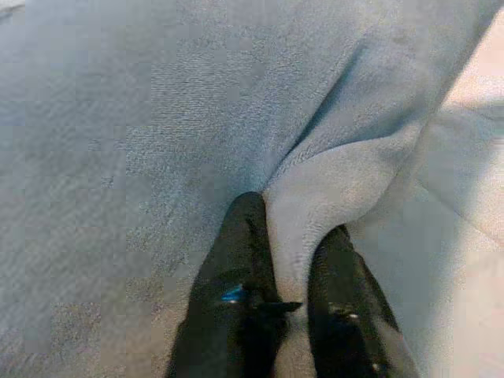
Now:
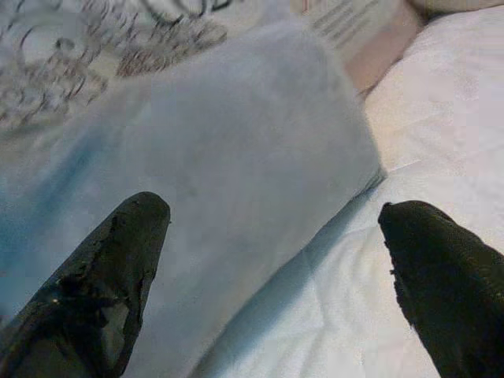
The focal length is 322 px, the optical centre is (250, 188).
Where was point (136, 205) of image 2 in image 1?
on the gripper
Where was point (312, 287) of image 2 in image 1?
hidden
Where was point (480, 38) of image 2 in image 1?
out of view
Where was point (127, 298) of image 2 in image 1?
on the gripper
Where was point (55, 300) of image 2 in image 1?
on the gripper
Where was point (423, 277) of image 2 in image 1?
on the gripper
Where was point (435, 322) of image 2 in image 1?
on the gripper
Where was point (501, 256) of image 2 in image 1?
on the gripper
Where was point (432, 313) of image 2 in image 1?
on the gripper
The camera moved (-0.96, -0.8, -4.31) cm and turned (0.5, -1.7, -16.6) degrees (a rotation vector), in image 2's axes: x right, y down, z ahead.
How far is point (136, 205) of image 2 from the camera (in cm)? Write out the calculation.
In image 1: it moves with the camera, so can't triangulate
Estimated depth ~ 8.9 cm
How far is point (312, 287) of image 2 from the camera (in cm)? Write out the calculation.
In image 1: hidden, so can't triangulate
Estimated depth ~ 30.9 cm
